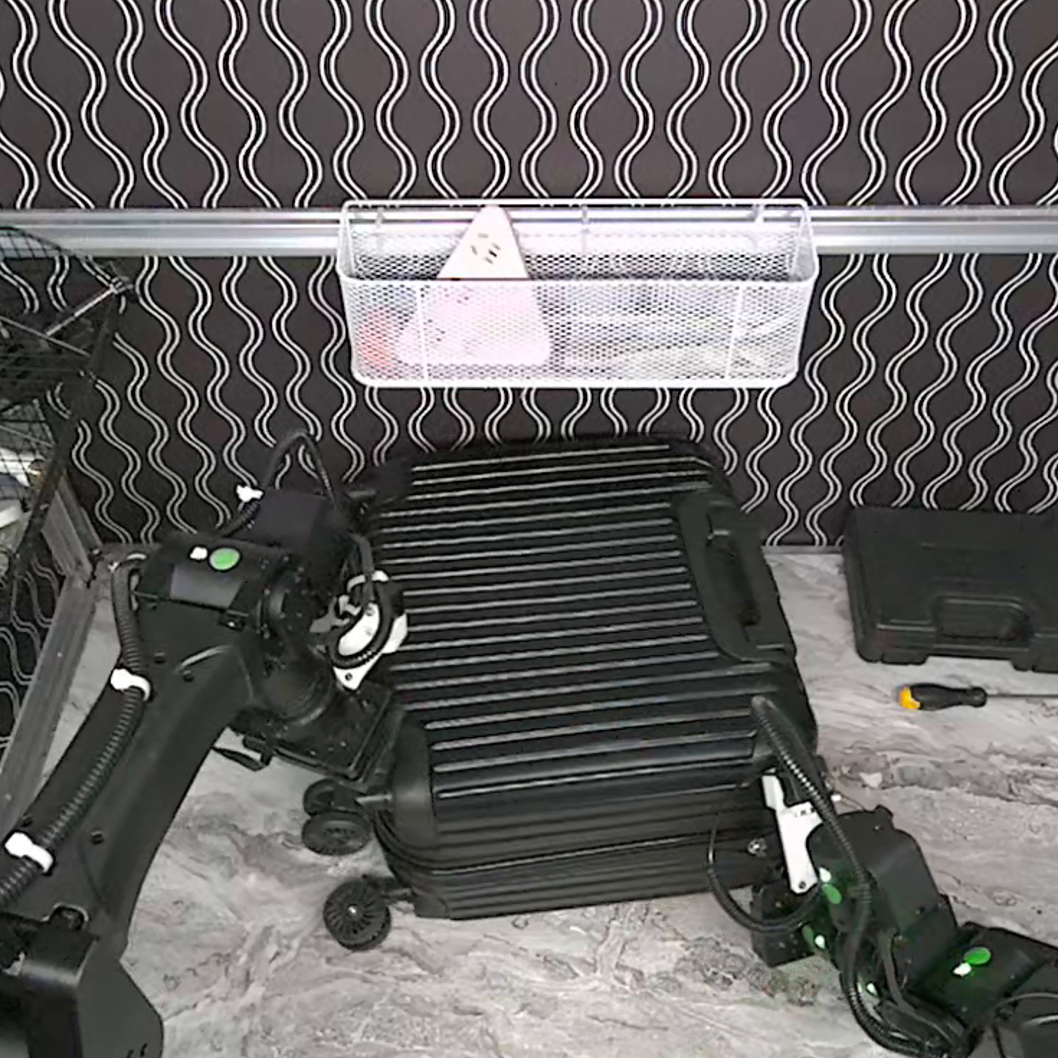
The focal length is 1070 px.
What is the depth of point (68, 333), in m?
0.937
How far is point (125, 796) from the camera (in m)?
0.489
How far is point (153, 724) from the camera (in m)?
0.512
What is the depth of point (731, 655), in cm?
87.1
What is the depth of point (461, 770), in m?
0.800
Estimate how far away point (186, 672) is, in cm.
53.2
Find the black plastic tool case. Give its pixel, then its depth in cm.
(989, 586), 112.6 cm
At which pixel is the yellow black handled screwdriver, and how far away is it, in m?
(911, 694), 1.079 m
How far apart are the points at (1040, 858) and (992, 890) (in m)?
0.064
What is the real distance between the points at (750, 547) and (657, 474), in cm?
11.7
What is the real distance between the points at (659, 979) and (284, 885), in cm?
34.2
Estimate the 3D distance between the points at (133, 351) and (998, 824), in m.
0.959
